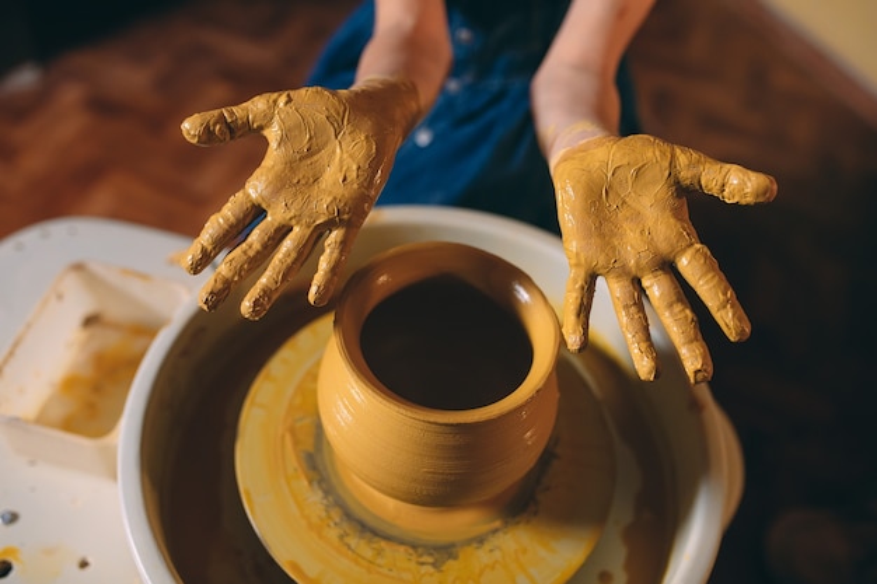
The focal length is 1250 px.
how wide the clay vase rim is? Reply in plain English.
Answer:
About 6.3 inches, judging by the image.
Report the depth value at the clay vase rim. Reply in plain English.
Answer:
36.5 inches from the camera.
